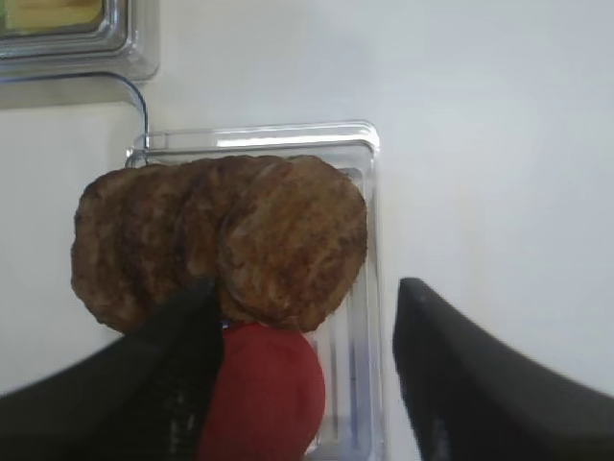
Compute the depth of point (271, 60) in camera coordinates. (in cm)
29.5 centimetres.

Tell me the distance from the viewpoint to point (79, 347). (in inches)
11.6 inches.

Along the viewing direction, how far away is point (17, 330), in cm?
29.9 centimetres.

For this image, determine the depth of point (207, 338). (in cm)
10.7 centimetres.

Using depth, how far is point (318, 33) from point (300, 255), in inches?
5.6 inches.

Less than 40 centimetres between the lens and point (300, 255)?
Yep.

